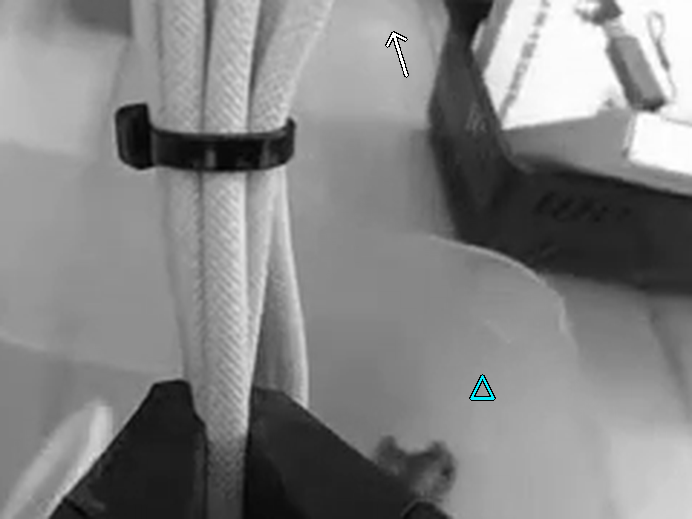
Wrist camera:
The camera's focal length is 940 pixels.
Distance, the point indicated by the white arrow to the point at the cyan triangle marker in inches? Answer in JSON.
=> {"value_in": 9.3}
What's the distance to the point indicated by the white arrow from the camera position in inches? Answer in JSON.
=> {"value_in": 18.3}
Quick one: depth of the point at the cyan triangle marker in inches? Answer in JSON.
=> {"value_in": 10.9}
